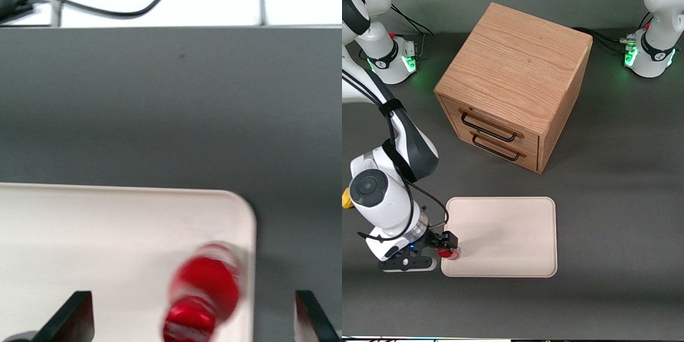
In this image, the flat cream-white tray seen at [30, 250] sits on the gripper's left.
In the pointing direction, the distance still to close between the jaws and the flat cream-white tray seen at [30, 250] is nineteen centimetres.
